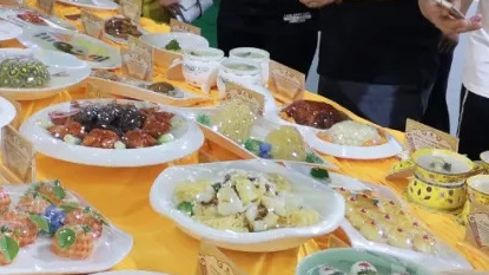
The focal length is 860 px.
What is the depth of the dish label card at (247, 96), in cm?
236.1
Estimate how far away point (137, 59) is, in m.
2.63
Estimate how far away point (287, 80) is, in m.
2.60
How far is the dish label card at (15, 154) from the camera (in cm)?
193.8
